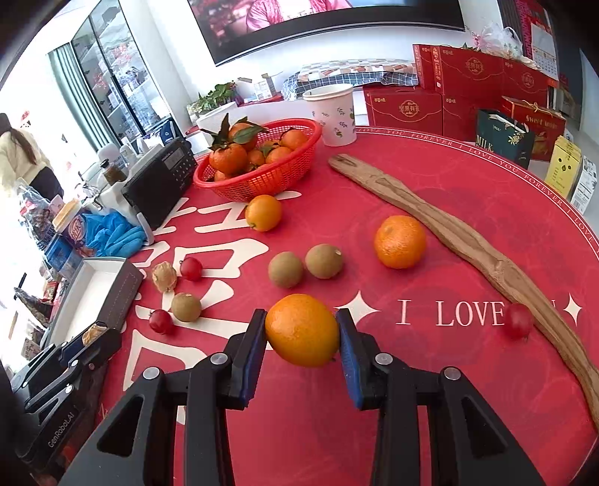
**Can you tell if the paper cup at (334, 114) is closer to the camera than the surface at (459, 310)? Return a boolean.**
false

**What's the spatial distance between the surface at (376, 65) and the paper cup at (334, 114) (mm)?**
It's about 1232 millimetres.

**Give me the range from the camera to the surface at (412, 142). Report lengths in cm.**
26.4 centimetres or so.

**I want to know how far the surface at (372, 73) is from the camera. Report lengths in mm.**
Roughly 974 millimetres.

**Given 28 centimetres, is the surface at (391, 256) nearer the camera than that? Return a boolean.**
true

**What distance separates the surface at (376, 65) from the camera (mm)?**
960 millimetres.

